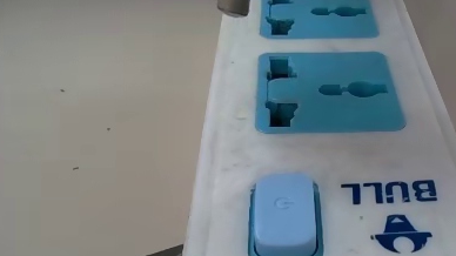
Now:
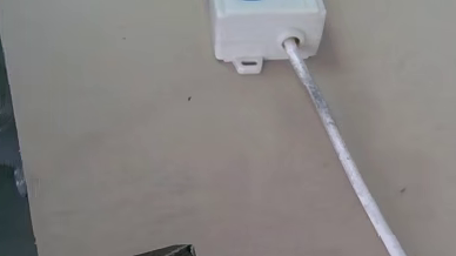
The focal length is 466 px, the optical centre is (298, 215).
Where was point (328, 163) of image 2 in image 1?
out of view
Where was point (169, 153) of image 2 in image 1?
out of view
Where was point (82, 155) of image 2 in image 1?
out of view
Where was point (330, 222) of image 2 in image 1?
out of view
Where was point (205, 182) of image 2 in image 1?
out of view
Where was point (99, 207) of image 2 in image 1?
out of view
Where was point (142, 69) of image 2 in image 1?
out of view
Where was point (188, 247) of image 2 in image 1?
on the gripper
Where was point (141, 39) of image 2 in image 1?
out of view
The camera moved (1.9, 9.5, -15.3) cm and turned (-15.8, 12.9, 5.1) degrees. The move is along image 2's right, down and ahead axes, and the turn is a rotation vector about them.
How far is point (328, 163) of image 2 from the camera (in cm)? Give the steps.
In image 1: out of view, so can't triangulate
Depth by eye ≈ 24.3 cm
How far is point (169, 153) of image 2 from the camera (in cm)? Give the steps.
In image 1: out of view, so can't triangulate
Depth by eye ≈ 23.3 cm
